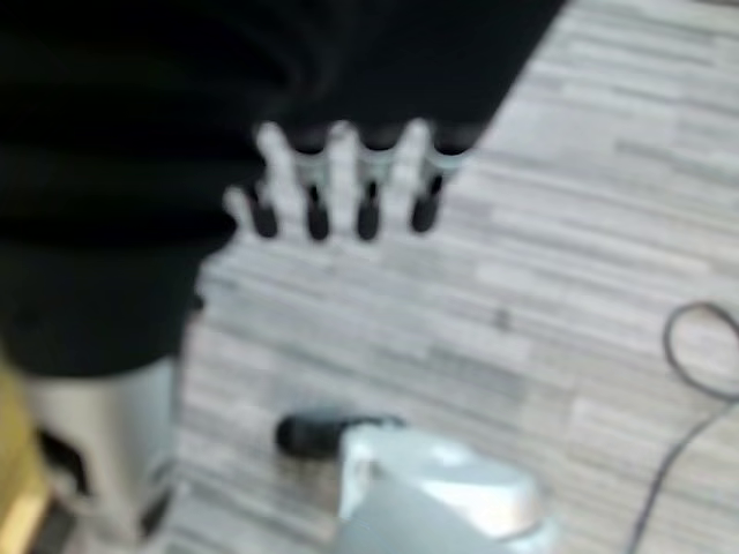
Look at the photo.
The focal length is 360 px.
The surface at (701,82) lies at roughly 69 centimeters from the camera.
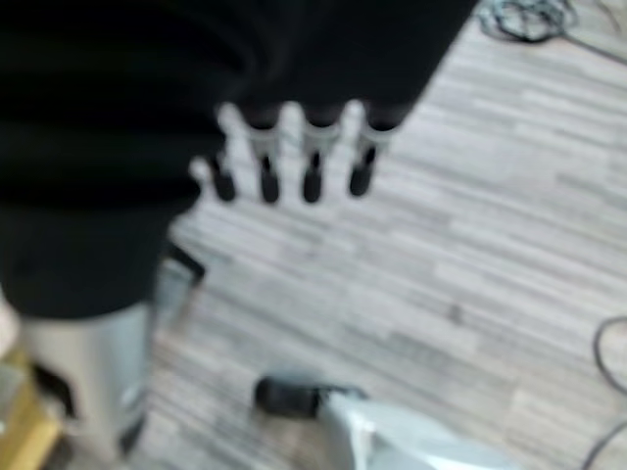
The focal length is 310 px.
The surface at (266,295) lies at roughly 63 centimeters from the camera.
